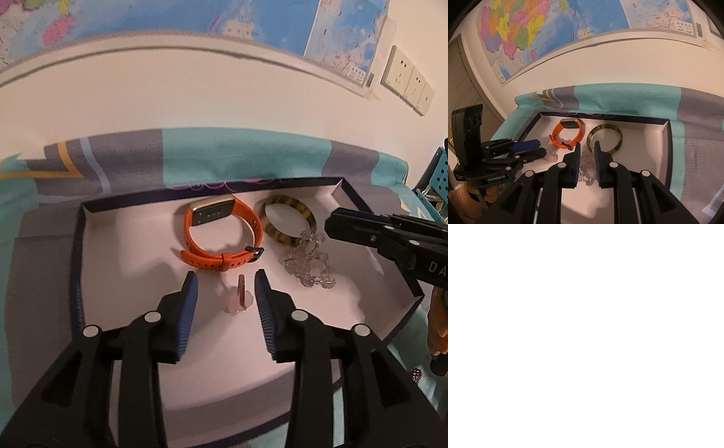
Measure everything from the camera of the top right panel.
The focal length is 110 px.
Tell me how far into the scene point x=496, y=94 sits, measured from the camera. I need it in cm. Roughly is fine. 75 centimeters
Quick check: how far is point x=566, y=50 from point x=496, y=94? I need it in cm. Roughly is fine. 101 centimeters
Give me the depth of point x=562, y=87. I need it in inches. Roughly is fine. 12 inches
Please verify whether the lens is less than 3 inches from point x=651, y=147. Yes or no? no
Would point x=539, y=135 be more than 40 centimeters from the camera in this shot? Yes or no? no
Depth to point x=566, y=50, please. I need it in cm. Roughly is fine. 21 centimeters
